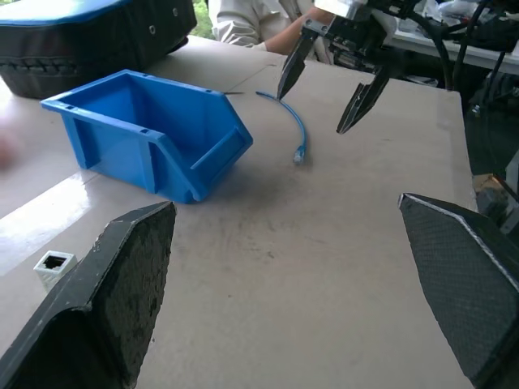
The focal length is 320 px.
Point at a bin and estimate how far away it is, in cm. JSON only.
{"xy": [147, 138], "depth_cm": 26.3}
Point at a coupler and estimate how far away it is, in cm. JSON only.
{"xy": [51, 262], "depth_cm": 21.1}
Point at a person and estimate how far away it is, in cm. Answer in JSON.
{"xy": [259, 19], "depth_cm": 103.1}
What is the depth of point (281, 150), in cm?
41.6
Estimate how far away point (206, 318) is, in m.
0.234
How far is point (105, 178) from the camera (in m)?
0.345
